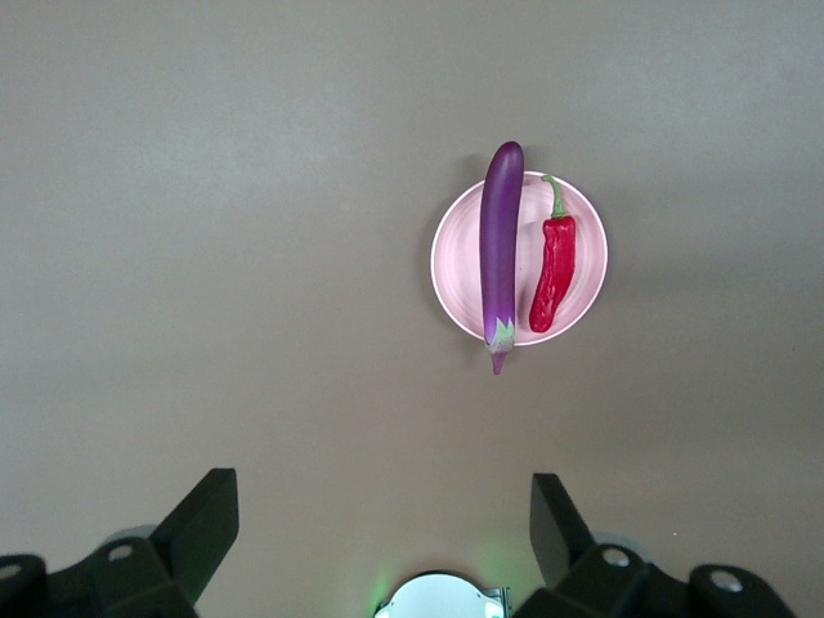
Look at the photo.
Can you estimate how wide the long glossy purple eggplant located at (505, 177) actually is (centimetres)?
Roughly 3.7 centimetres.
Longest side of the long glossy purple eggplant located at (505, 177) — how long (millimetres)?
238 millimetres end to end.
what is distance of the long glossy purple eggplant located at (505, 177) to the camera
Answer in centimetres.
Roughly 49.6 centimetres.
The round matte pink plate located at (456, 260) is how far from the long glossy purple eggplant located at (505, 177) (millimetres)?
Straight line: 118 millimetres.
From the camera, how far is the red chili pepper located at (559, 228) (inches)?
I'd say 20.9 inches.
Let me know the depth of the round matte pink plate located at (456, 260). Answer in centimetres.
I'd say 57.8 centimetres.
